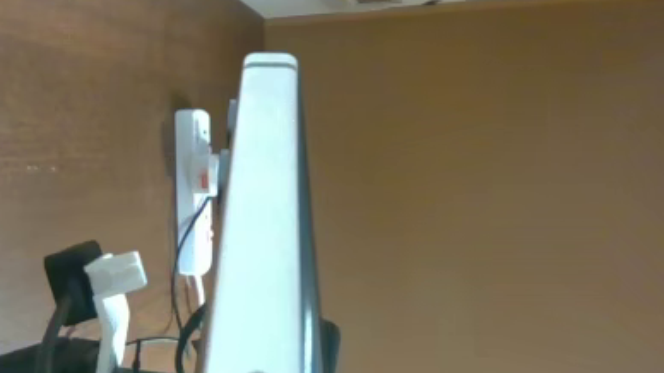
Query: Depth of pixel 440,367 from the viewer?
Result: roughly 101.7 cm
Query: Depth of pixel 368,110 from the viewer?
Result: roughly 103.5 cm
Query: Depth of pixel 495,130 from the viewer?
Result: roughly 98.9 cm
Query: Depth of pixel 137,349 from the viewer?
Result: roughly 56.7 cm
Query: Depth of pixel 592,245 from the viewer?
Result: roughly 96.0 cm
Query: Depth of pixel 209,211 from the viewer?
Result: roughly 71.4 cm
